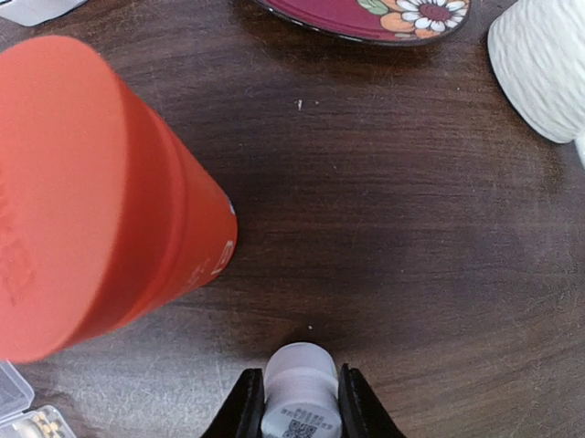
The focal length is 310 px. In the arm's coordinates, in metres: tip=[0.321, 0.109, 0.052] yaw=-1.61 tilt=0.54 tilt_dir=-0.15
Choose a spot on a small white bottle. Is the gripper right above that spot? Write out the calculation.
Small white bottle: at (302, 383)
Going straight down, the gripper lands at: (301, 382)
Offset right in the image ≈ 0.000 m
Offset up in the image ≈ 0.003 m
Image right, in the arm's axes = (cos(yaw), sin(yaw)) = (cos(-1.61), sin(-1.61)) = (-0.039, -0.999)
Image up, in the arm's axes = (-sin(yaw), cos(yaw)) = (0.999, -0.039)
Move = offset right × image right + offset up × image up = 0.000 × (-0.039, -0.999) + 0.003 × (0.999, -0.039) = (0.003, 0.000) m
Goal = tip + move = (0.321, 0.109) + (0.003, 0.000) = (0.324, 0.109) m
Distance to move = √(0.003² + 0.000²) = 0.003 m
Lined up (within 0.02 m)? 0.003 < 0.02, so yes
